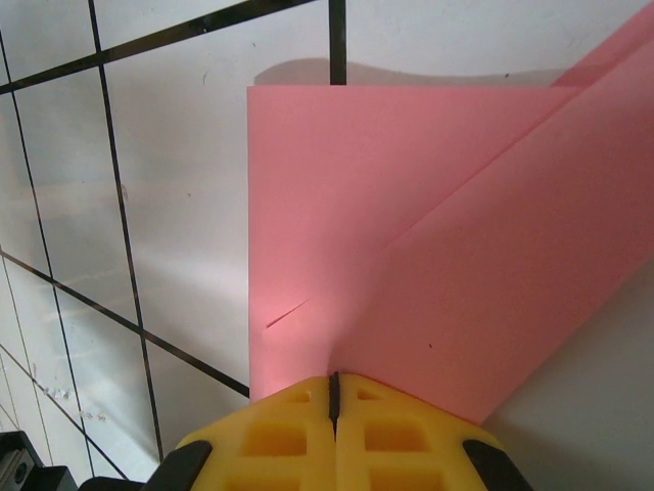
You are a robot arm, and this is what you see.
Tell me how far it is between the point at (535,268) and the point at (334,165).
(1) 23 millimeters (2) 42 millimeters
(2) 42 millimeters
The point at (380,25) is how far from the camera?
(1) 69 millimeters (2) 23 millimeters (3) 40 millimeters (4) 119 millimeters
(1) 69 millimeters
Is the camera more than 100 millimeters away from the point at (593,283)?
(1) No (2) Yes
(1) No
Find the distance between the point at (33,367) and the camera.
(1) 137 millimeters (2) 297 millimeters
(2) 297 millimeters
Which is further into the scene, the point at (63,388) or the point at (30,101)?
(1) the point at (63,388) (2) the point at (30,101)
(1) the point at (63,388)
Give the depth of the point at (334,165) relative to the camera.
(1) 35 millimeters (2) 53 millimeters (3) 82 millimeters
(3) 82 millimeters
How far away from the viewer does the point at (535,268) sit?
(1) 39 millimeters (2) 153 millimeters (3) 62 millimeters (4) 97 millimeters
(3) 62 millimeters
